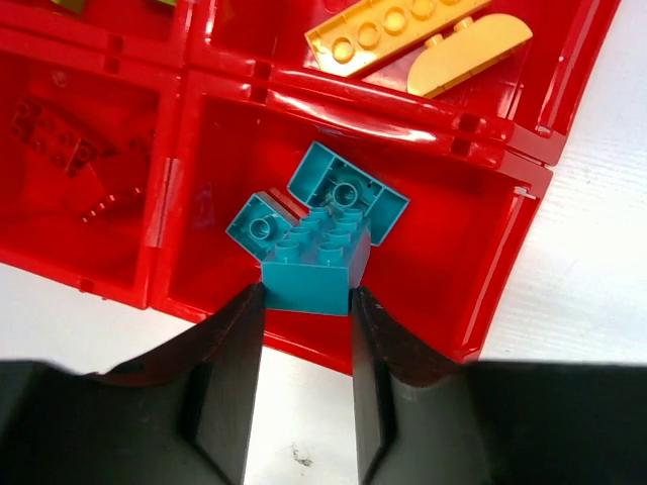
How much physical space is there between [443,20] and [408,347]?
189 millimetres

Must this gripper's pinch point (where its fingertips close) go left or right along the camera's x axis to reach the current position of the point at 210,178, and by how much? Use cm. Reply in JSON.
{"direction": "left", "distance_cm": 5.1}

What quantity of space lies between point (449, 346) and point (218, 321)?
151 mm

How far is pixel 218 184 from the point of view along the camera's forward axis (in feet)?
0.710

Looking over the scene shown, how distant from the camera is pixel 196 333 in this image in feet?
0.313

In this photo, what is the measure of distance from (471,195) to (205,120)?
0.154m

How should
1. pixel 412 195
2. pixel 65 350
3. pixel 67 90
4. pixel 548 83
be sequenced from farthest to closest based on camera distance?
pixel 65 350
pixel 67 90
pixel 412 195
pixel 548 83

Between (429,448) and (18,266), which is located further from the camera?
(18,266)

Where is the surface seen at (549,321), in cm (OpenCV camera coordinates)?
(14.4, 4.6, 24.5)

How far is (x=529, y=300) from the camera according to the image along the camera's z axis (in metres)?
0.244

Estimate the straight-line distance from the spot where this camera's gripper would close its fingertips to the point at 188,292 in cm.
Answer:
8.4

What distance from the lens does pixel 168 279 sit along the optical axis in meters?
0.195

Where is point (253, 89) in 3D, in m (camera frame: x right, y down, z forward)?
(-0.028, -0.068, 0.169)

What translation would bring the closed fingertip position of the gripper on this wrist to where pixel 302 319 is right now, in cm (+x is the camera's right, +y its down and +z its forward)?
(-0.3, 2.1, 6.4)

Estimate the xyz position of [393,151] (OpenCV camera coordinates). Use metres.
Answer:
(0.044, -0.058, 0.234)

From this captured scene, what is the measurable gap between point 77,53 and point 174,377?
18.1cm

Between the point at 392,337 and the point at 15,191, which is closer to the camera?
the point at 392,337

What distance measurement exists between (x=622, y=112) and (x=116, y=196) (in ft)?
0.936

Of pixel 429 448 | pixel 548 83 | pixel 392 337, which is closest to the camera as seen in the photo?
pixel 429 448

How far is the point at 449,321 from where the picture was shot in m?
0.224

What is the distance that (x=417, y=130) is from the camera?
0.528 feet

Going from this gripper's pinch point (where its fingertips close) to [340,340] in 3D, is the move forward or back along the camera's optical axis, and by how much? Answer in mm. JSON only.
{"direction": "forward", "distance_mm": 54}

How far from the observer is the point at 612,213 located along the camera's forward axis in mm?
226

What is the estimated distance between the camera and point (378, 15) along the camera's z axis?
0.212 meters

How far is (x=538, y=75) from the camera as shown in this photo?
0.634 feet

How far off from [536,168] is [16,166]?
12.95 inches

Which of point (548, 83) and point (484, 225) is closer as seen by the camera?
point (548, 83)
